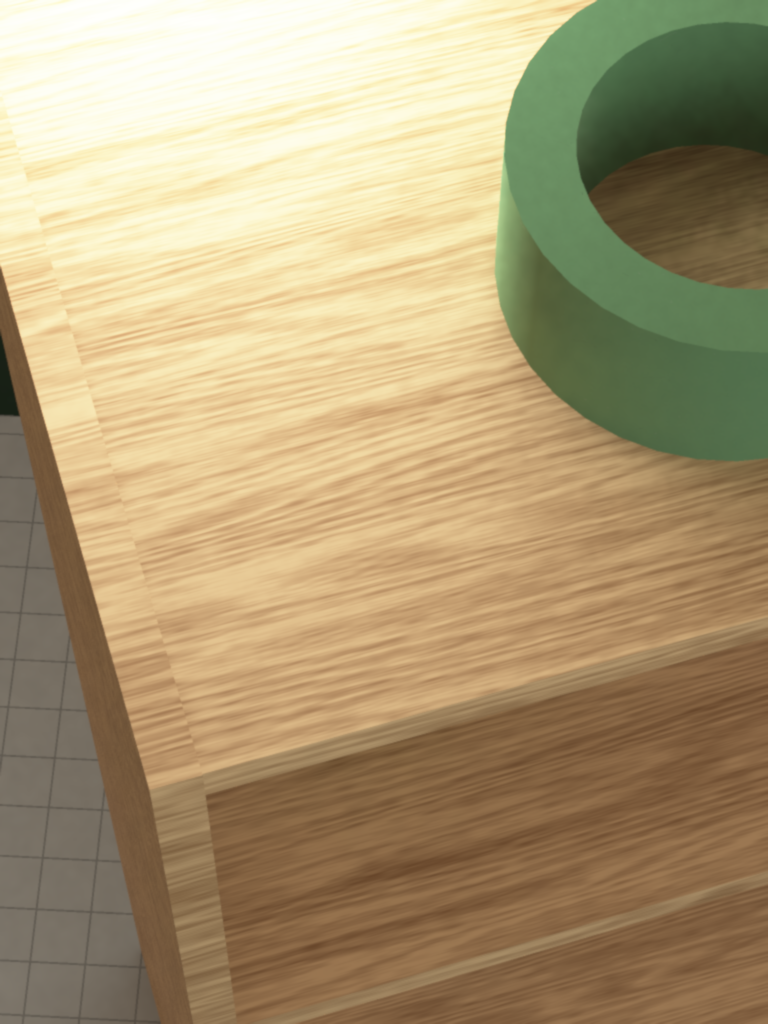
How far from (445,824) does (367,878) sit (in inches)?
1.12

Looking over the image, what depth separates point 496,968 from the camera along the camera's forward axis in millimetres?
927

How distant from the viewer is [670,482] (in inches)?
23.74

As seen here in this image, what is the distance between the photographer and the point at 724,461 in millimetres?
606

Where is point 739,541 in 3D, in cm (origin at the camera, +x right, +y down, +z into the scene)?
(8.3, 0.7, 59.5)

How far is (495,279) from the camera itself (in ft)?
2.067

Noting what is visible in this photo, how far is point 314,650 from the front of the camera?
1.906 feet

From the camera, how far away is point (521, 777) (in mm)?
765

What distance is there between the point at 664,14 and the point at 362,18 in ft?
0.310

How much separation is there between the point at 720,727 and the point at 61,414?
0.843ft

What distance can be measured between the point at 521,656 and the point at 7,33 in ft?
0.722

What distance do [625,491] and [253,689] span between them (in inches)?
3.94

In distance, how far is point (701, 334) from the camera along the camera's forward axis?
0.566 meters

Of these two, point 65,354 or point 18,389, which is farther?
point 18,389

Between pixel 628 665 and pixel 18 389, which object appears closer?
pixel 628 665

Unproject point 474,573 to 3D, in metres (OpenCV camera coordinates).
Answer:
(0.021, 0.014, 0.591)

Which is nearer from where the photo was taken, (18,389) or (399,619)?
(399,619)

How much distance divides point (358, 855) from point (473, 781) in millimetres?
41

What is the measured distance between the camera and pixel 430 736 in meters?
0.771

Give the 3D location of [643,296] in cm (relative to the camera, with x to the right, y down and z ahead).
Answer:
(5.8, -4.8, 57.1)

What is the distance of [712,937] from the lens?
3.061ft
